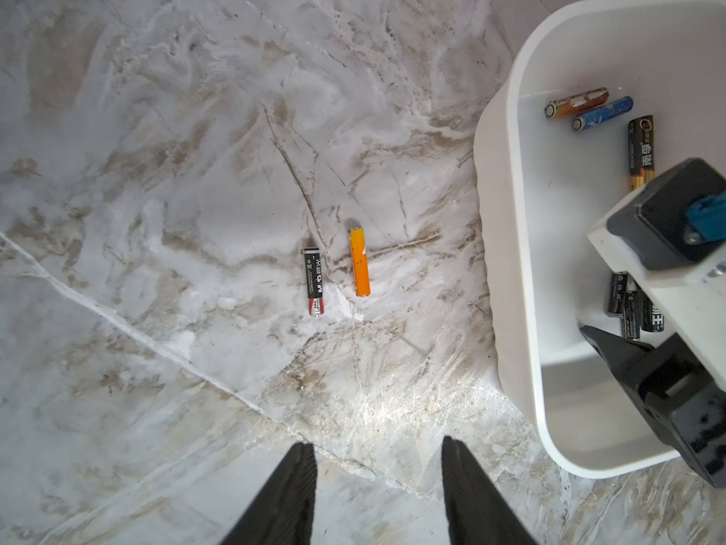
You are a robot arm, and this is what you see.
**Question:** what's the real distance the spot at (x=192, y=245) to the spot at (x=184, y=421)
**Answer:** 111 mm

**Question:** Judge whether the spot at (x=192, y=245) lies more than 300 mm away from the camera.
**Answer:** no

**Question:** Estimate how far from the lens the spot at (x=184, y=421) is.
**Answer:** 210 mm

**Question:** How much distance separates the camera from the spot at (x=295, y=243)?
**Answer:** 208 mm

